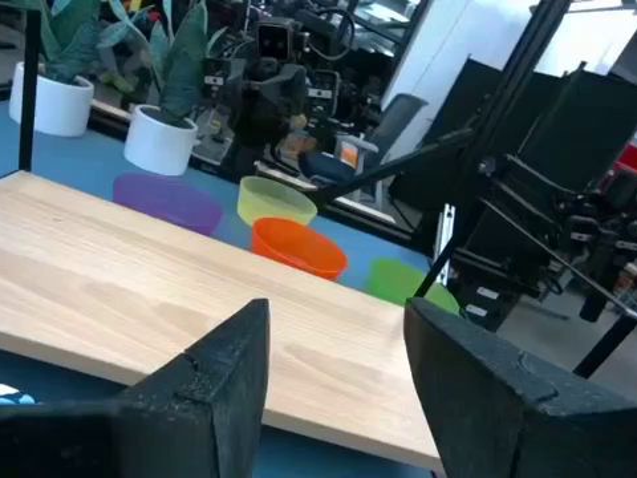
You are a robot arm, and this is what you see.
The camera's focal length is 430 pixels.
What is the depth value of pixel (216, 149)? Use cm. The depth is 77.2 centimeters.
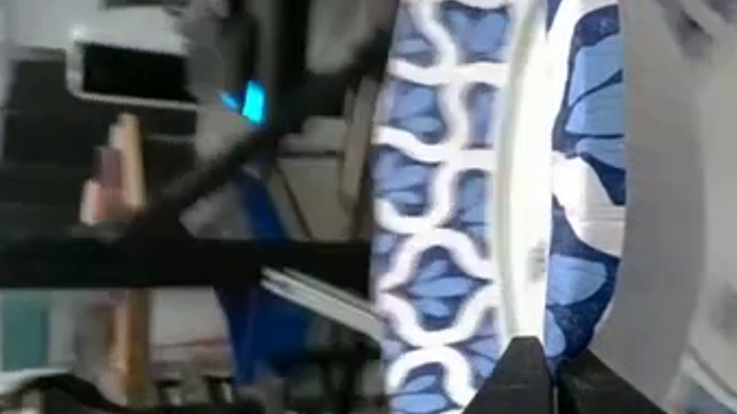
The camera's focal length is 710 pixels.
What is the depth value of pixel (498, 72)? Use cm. The depth is 19.8 centimeters.
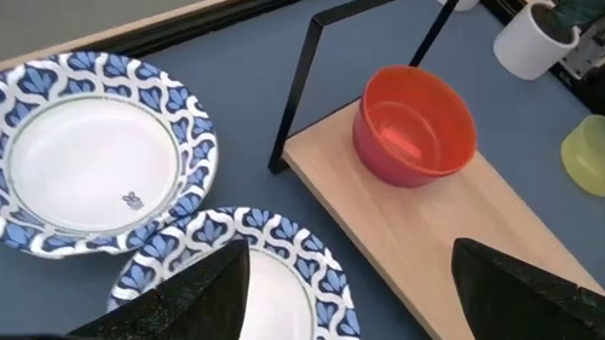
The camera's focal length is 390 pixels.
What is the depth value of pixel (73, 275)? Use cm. The depth is 30.6 centimeters.
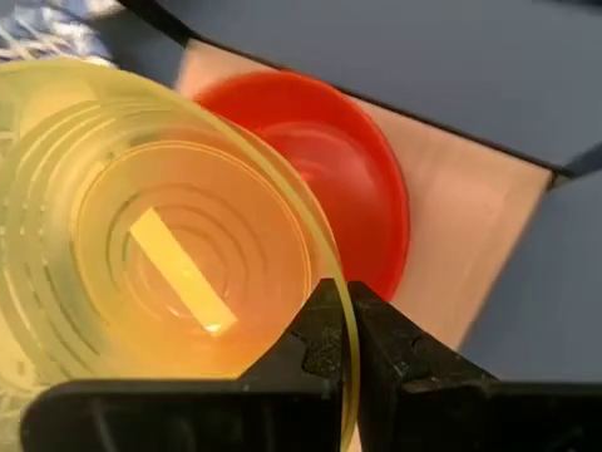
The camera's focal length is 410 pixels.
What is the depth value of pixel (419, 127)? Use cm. The depth is 18.1 centimeters.
